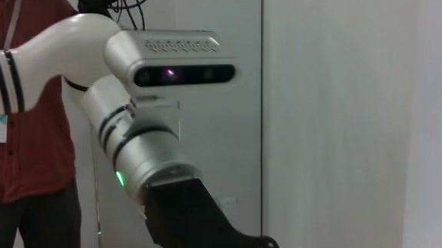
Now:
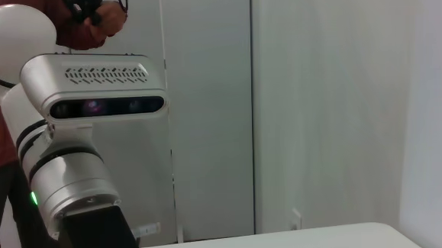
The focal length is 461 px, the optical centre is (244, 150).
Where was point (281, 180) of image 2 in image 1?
[288, 219]
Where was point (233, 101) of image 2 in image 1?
[243, 141]
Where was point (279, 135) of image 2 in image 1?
[287, 175]
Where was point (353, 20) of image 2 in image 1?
[359, 71]
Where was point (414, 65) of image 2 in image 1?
[414, 118]
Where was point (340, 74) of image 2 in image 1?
[346, 120]
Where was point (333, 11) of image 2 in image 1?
[340, 62]
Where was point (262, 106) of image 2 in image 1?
[271, 147]
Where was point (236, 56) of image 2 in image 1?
[247, 98]
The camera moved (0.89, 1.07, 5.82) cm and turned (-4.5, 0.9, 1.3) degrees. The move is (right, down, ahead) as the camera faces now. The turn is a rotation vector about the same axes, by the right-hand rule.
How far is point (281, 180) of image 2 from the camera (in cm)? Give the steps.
Match in image 1: (288, 219)
Lens distortion: small
With the camera's turn undone = (288, 219) rotated by (4.5, -0.9, -1.3) degrees = (281, 181)
Disparity in y = 181 - 180 = 1 px, too small to triangulate
Depth by eye ≈ 178.7 cm
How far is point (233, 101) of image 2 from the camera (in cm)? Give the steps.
Match in image 1: (243, 141)
Lens distortion: small
With the camera's turn undone = (243, 141) rotated by (4.5, -0.9, -1.3) degrees = (235, 105)
Disparity in y = 105 - 101 = 4 px, too small to triangulate
Depth by eye ≈ 205.3 cm
